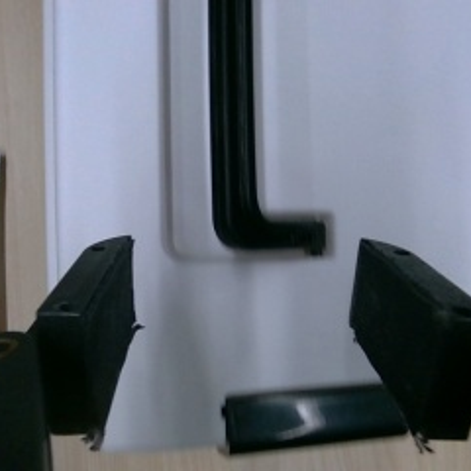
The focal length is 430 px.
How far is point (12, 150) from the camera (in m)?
0.27
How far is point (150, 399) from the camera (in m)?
0.14
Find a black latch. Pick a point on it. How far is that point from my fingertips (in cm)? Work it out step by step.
Where the fingertips would meet: at (234, 268), depth ~ 11.2 cm
Black latch: at (311, 413), depth ~ 14.4 cm
Ahead = object depth - fingertip depth = 14.4 - 11.2 = 3.2 cm
Right of the fingertips ~ 2.9 cm
Down from the fingertips ~ 5.2 cm
Distance = sqrt(ahead**2 + right**2 + down**2) = sqrt(3.2**2 + 2.9**2 + 5.2**2) = 6.8 cm
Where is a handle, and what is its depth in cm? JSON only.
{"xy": [238, 148], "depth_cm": 13.7}
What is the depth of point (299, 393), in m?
0.14
